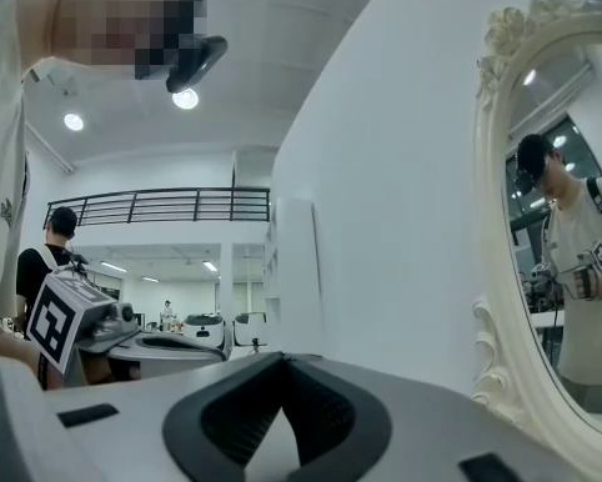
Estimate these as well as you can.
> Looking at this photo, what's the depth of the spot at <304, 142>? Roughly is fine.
Around 1.5 metres.
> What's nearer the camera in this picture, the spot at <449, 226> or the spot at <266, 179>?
The spot at <449, 226>.
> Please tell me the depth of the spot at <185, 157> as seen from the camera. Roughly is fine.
Around 3.8 metres.
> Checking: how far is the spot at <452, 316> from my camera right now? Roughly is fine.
Around 0.3 metres.
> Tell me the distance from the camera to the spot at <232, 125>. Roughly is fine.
Around 3.9 metres.
